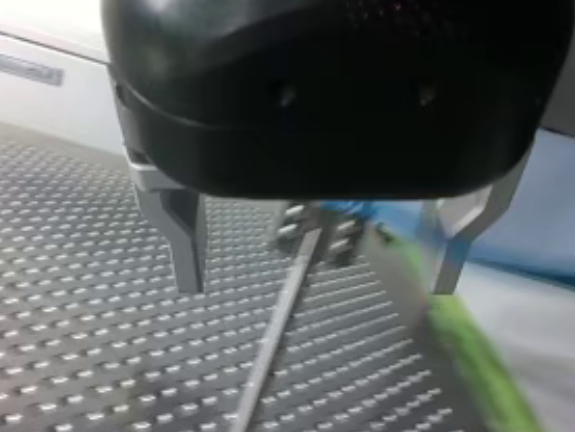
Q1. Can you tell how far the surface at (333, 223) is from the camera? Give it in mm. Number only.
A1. 218

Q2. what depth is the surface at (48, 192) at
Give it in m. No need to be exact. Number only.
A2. 0.50

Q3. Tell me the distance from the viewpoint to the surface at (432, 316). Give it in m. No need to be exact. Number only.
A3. 0.50

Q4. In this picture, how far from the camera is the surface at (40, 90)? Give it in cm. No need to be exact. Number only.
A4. 107

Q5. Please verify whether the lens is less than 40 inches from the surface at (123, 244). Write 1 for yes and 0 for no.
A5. 1

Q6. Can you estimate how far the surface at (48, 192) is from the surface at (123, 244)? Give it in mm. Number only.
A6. 96

